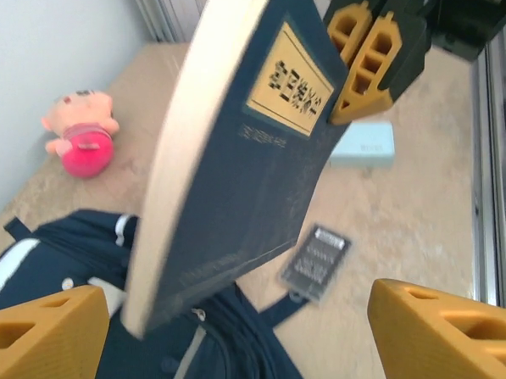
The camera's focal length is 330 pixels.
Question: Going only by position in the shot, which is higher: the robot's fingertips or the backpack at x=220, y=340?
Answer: The robot's fingertips.

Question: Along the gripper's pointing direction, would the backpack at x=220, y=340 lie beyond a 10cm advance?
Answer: Yes.

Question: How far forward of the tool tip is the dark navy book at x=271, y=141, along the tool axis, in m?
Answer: 0.060m.

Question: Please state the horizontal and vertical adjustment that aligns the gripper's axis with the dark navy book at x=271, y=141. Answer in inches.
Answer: Right: 0.5in / up: 1.0in.

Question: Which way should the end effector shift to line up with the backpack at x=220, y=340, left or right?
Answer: Left.

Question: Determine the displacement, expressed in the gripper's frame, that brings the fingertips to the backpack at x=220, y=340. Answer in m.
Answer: Left: 0.014m / down: 0.196m / forward: 0.138m.

